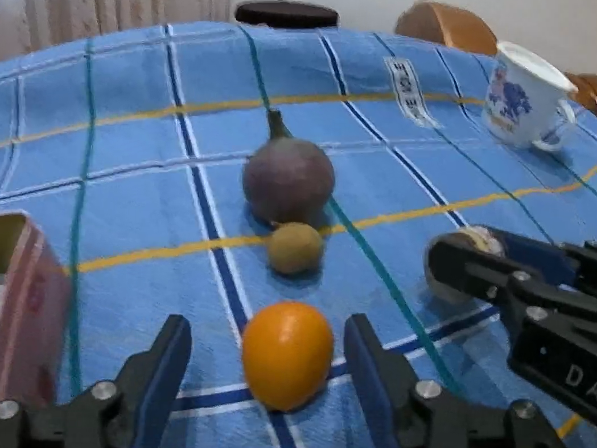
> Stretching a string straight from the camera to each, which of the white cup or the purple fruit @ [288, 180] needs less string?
the purple fruit
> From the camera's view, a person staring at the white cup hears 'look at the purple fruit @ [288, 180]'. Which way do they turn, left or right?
left
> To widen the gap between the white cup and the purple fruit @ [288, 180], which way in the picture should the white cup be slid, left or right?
right
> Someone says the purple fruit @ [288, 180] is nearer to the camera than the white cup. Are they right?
yes
